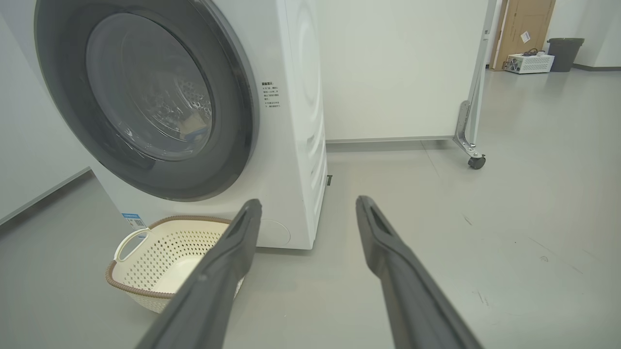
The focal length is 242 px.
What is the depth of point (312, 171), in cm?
63.4
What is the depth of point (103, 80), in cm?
51.3
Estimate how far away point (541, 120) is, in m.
1.31
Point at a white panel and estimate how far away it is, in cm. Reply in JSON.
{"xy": [398, 72], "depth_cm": 99.3}
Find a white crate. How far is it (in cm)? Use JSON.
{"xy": [528, 63], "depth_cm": 230.6}
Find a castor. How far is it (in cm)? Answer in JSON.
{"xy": [476, 161], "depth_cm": 96.4}
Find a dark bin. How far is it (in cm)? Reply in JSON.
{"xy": [566, 47], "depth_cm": 230.3}
